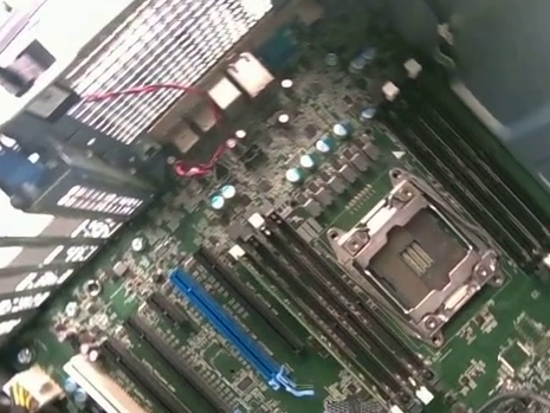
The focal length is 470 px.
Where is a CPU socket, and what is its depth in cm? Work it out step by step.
Pixel: (415, 253)
Edges: (372, 211), (466, 302)
Size in pixels = √((466 - 372)² + (302 - 211)²) = 131 px
Real size ≈ 8.5 cm
Distance = focal length · real size / size in pixels = 470 · 8.5 / 131 = 30.5 cm
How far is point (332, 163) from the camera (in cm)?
30.3
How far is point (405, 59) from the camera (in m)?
0.30
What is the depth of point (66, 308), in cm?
29.6
